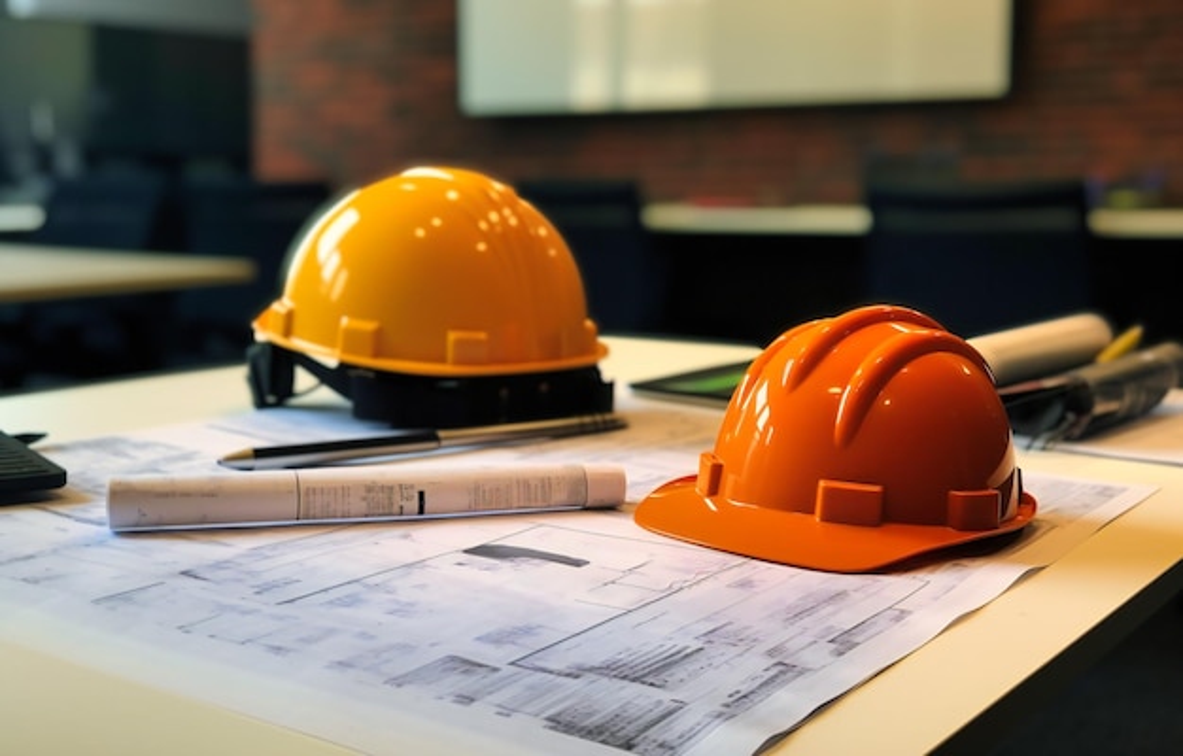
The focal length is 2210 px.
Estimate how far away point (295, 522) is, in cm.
151.6
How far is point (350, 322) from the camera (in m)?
1.882
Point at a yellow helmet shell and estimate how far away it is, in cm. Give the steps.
Position in the image: (435, 282)
Edges: (288, 274), (582, 290)
Apparent size = √((582 - 288)² + (290 - 274)²) = 294 px
Actual size ≈ 25.2 cm
Distance from the camera = focal length · actual size / apparent size = 2210 · 25.2 / 294 = 189.4 cm
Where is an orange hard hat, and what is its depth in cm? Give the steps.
Position in the image: (855, 448)
Edges: (639, 505), (1006, 414)
Apparent size = √((1006 - 639)² + (505 - 414)²) = 378 px
Actual size ≈ 25.5 cm
Distance from the camera = focal length · actual size / apparent size = 2210 · 25.5 / 378 = 149.1 cm
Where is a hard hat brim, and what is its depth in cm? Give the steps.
Position in the image: (800, 530)
Edges: (634, 515), (1023, 526)
Apparent size = √((1023 - 634)² + (526 - 515)²) = 389 px
Actual size ≈ 26.0 cm
Distance from the camera = focal length · actual size / apparent size = 2210 · 26.0 / 389 = 147.7 cm
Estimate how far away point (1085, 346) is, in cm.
199.3
